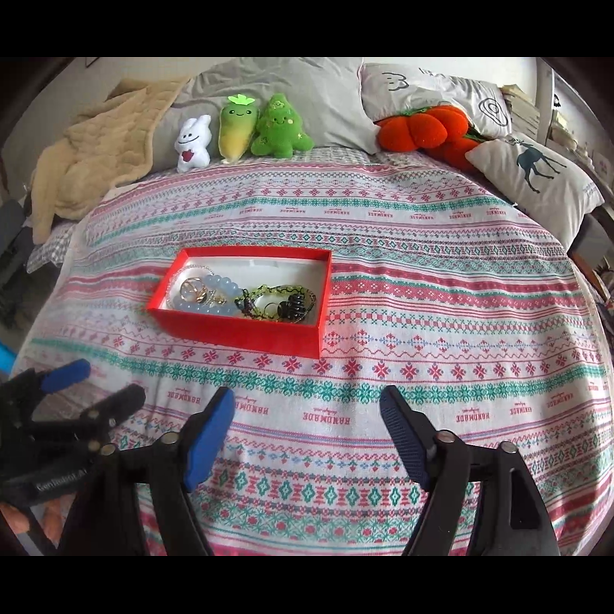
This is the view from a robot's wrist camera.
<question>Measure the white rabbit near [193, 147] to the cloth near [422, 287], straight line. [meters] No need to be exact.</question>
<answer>0.68 metres.</answer>
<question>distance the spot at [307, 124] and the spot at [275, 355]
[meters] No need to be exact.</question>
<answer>0.66 metres.</answer>
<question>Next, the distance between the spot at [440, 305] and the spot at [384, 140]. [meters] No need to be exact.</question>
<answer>0.64 metres.</answer>
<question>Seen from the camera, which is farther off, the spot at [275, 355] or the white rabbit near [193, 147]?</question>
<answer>The white rabbit near [193, 147].</answer>
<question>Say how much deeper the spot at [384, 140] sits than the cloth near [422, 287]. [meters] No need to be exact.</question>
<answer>0.33 metres.</answer>
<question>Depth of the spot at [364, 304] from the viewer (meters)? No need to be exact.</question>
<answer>0.25 metres.</answer>
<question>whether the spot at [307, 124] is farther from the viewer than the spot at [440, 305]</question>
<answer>Yes.</answer>
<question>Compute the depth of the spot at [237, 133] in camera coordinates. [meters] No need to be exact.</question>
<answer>0.50 metres.</answer>
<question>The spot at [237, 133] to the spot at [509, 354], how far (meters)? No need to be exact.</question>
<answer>0.74 metres.</answer>
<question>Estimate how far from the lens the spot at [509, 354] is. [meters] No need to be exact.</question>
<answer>0.20 metres.</answer>
